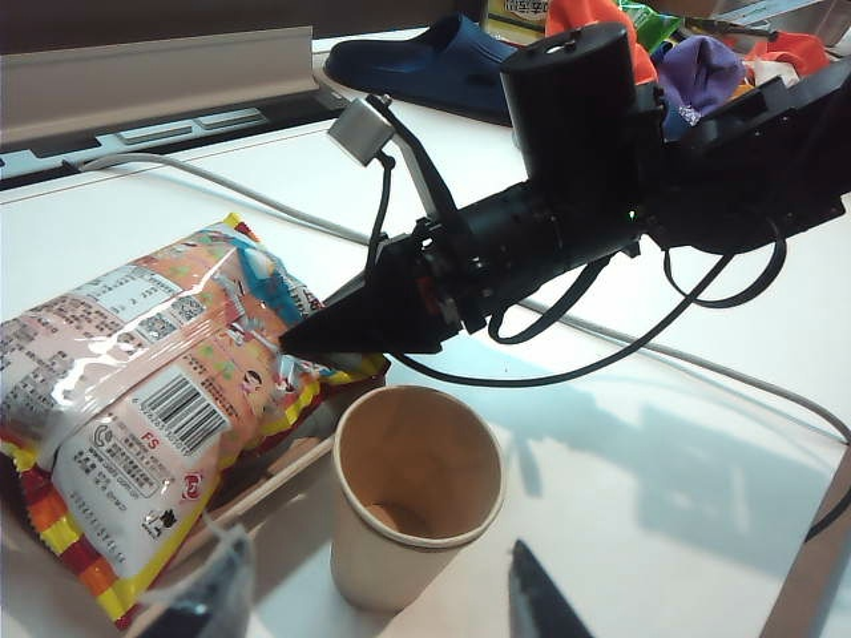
**Question:** What's the spacing between the jaw tips and the cup?
**Answer:** The gap is 214mm.

